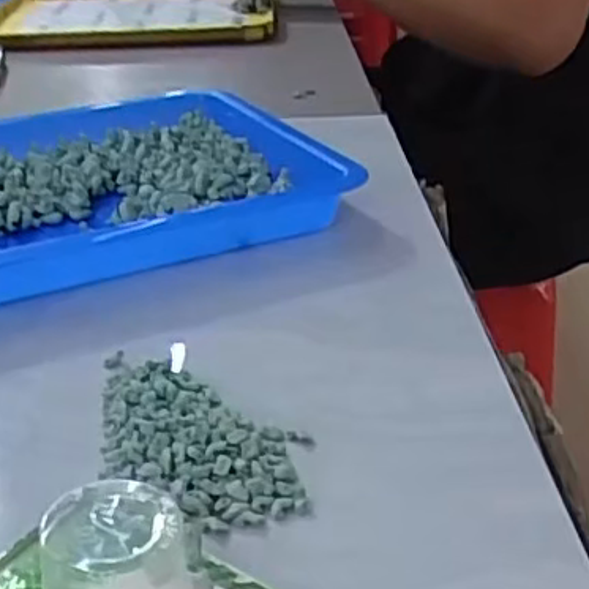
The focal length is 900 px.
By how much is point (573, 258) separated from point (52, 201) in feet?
2.441

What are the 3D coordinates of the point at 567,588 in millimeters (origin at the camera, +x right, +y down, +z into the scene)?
(64, 69, 216)

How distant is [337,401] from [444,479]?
0.144 ft

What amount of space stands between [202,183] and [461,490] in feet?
0.665

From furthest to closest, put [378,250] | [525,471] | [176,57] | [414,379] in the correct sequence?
[176,57] → [378,250] → [414,379] → [525,471]

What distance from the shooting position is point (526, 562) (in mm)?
224

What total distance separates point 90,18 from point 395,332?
1.997ft

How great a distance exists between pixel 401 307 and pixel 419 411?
0.206ft

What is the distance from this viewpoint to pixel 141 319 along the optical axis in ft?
1.056

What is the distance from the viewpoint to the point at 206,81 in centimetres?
67.3

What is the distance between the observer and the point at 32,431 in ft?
0.900

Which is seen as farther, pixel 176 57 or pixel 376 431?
pixel 176 57

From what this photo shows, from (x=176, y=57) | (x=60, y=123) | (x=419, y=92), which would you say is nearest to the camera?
(x=60, y=123)

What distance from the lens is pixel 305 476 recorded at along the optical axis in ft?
0.822

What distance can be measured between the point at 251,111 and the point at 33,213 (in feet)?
0.424

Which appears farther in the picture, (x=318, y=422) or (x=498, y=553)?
(x=318, y=422)

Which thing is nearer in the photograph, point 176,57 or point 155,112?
point 155,112

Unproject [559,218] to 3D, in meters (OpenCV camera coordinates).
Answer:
(0.286, -0.082, 1.003)

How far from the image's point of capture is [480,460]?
260mm

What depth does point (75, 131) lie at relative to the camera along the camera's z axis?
462mm

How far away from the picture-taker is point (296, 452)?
0.259m

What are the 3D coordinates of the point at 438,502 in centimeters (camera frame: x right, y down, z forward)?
(3.9, 5.6, 24.6)

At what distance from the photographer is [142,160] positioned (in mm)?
441
